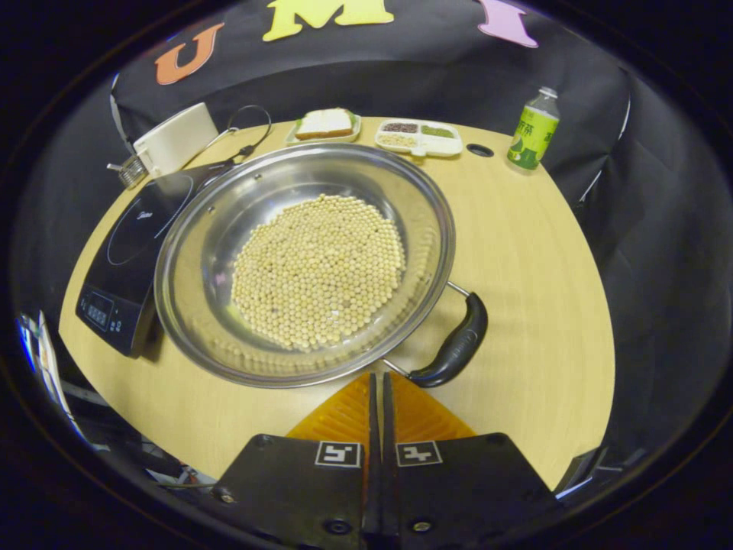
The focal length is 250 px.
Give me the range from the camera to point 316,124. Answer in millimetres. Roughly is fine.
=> Approx. 404 millimetres.
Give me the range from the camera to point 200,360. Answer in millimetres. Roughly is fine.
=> Approx. 136 millimetres.
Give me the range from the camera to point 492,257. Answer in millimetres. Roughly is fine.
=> Approx. 257 millimetres.
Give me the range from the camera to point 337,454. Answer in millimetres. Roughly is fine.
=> Approx. 60 millimetres.
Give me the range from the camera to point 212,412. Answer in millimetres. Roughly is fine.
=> Approx. 176 millimetres.
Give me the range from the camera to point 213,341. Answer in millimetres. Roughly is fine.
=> Approx. 167 millimetres.
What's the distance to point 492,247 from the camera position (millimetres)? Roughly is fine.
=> Approx. 265 millimetres.
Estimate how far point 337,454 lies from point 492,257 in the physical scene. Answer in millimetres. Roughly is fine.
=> Approx. 266 millimetres.
